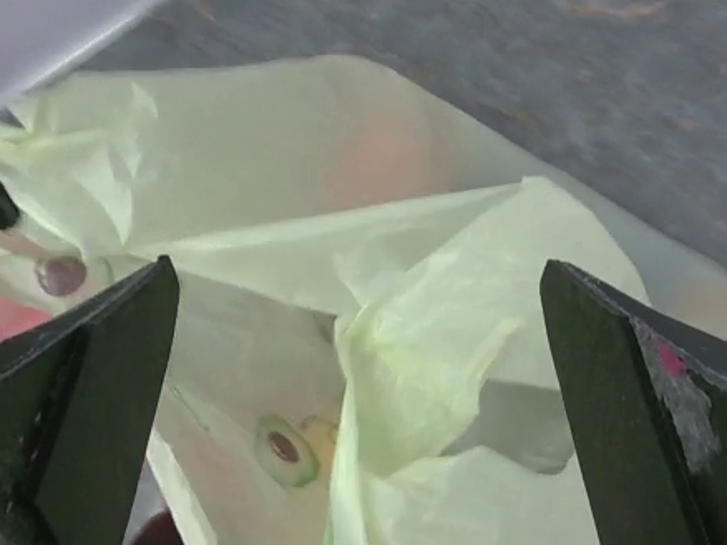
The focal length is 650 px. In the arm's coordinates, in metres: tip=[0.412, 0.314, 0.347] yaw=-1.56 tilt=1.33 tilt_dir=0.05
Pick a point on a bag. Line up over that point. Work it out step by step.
Bag: at (361, 429)
Going straight down, the gripper lands at: (413, 364)
Error right in the image ≈ -0.018 m
Error up in the image ≈ -0.023 m
Image right, in the arm's axes = (cos(yaw), sin(yaw)) = (cos(-1.56), sin(-1.56)) = (0.011, -1.000)
Image up, in the arm's axes = (-sin(yaw), cos(yaw)) = (1.000, 0.011)
Move = error right × image right + error up × image up = -0.018 × (0.011, -1.000) + (-0.023) × (1.000, 0.011) = (-0.023, 0.018) m
Target = tip + move = (0.412, 0.314) + (-0.023, 0.018) = (0.389, 0.332) m
Distance to move = √((-0.023)² + 0.018²) = 0.029 m
Lined up to begin with (within 0.02 m)? 0.029 ≥ 0.02, so no
